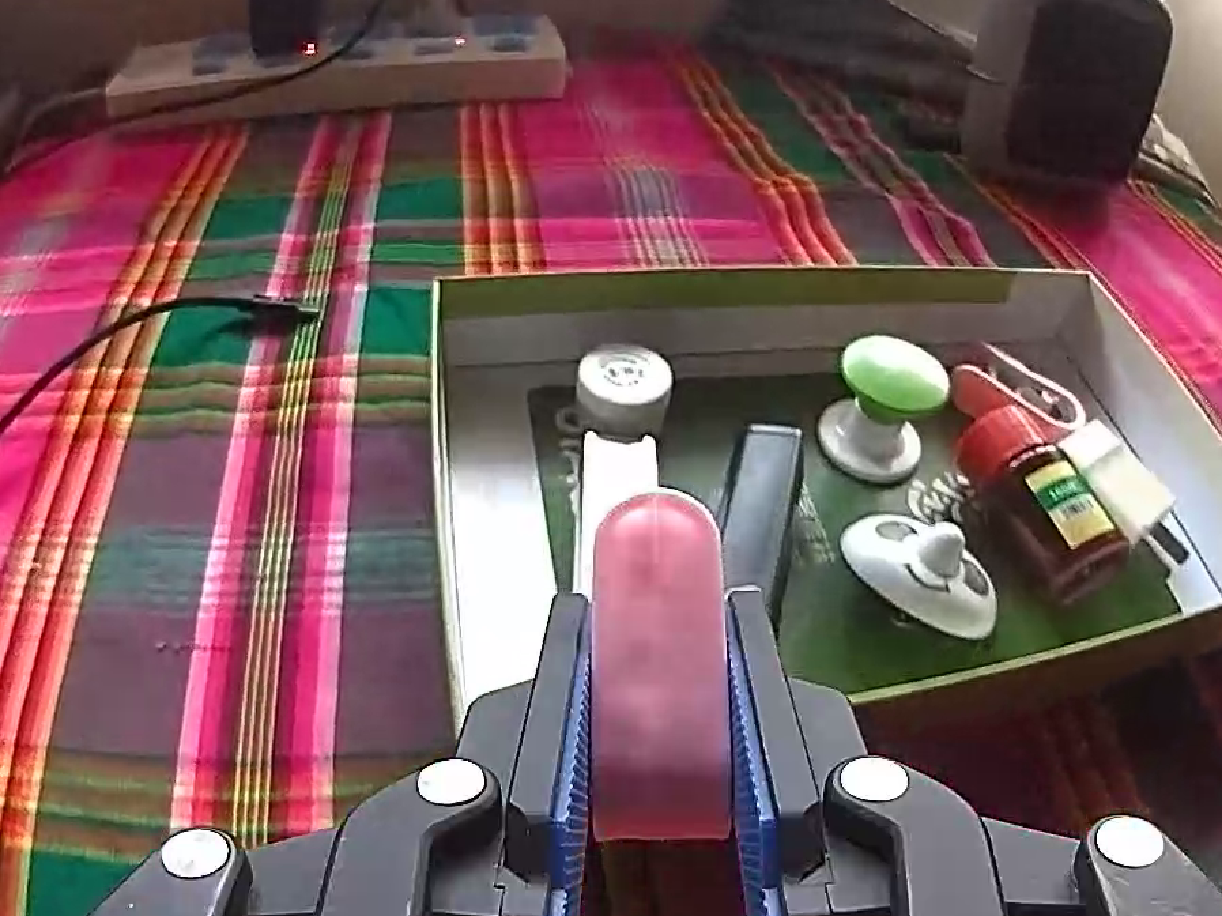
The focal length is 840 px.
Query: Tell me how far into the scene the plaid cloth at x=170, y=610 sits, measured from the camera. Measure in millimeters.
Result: Looks like 186 mm.
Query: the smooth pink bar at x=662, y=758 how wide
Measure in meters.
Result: It's about 0.017 m across.
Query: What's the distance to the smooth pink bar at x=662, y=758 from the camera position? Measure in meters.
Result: 0.097 m, roughly.
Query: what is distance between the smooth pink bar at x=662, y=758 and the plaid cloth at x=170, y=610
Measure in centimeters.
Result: Around 15.3 cm.
